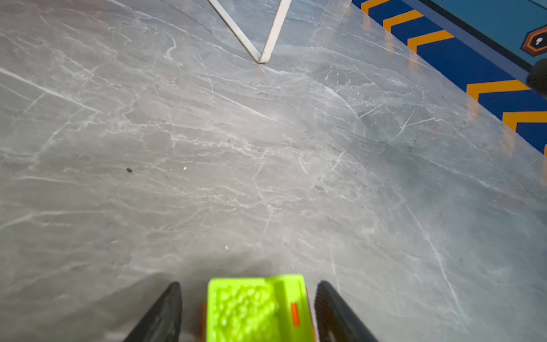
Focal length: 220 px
Query: How far into the scene is the orange chassis located at 295,311, counting from the camera? Give it in m.
Result: approx. 0.084 metres
Query: How far into the scene is the spot at 176,266, counting from the camera? Give it in m.
Result: approx. 0.105 metres
Query: How far into the scene is the spot at 452,68, counting from the camera? Give it in m.
Result: approx. 0.541 metres
Query: How far into the scene is the spot at 250,341, counting from the camera? Give it in m.
Result: approx. 0.077 metres
Query: How far into the scene is the spot at 49,216, counting from the camera? Give it in m.
Result: approx. 0.093 metres
Query: How far into the scene is the spot at 467,97, counting from the camera? Give it in m.
Result: approx. 0.463 metres
